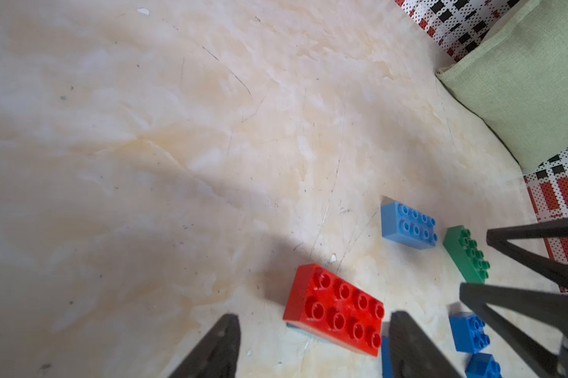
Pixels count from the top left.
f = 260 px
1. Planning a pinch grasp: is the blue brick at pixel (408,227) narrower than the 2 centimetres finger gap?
No
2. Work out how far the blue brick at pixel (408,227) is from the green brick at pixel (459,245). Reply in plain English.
~10.6 centimetres
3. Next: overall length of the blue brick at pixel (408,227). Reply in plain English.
It's about 6.3 centimetres long.
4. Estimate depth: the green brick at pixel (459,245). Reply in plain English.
It's about 31.1 centimetres away.
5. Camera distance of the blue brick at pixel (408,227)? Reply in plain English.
Close to 25.2 centimetres.
